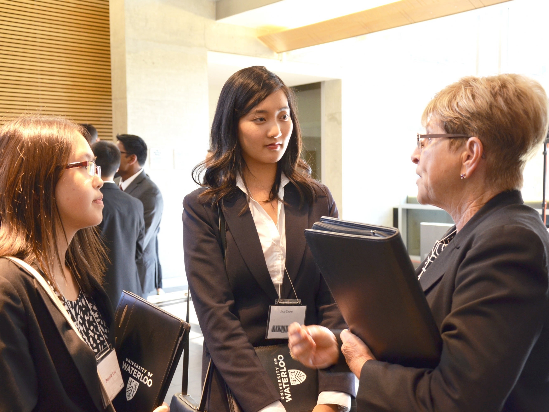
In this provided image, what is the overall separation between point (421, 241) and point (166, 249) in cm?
437

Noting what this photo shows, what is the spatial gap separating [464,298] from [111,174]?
3193mm

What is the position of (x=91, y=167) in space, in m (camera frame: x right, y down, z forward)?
(-0.53, -0.11, 1.39)

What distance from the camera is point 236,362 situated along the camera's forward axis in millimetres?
1492

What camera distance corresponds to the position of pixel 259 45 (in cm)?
787

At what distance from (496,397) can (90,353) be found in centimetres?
93

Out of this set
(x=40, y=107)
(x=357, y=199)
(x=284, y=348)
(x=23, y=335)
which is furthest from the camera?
(x=357, y=199)

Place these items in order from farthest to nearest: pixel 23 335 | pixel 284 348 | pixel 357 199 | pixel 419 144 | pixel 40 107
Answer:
pixel 357 199
pixel 40 107
pixel 284 348
pixel 419 144
pixel 23 335

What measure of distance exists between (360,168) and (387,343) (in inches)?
337

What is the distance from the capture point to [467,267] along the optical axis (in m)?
1.05

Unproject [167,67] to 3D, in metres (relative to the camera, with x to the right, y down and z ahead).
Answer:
(-1.50, -1.93, 6.78)

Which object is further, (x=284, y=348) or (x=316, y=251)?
(x=284, y=348)

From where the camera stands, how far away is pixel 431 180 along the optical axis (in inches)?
50.2

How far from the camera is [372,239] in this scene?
3.24 ft

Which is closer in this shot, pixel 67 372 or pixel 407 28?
pixel 67 372

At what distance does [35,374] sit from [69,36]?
655cm

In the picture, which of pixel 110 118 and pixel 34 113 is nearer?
pixel 34 113

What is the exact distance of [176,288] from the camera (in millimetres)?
6959

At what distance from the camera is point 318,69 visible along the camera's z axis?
8781 millimetres

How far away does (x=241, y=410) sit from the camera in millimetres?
1502

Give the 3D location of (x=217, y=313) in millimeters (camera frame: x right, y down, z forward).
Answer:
(-180, 336, 1526)

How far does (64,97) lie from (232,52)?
254 cm

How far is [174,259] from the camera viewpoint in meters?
7.01
